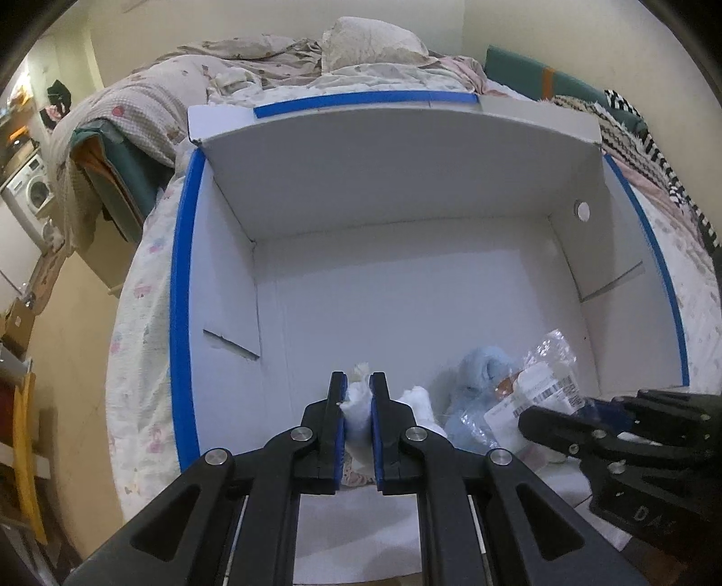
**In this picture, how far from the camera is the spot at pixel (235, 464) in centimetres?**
I'd say 6.7 cm.

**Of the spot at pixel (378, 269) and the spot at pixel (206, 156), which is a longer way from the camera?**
It would be the spot at pixel (378, 269).

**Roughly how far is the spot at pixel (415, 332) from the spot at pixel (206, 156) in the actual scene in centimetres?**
approx 20.0 cm

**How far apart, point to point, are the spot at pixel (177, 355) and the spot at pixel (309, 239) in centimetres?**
They're about 17.2 cm apart.

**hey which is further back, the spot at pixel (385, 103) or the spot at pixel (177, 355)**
The spot at pixel (385, 103) is the more distant one.

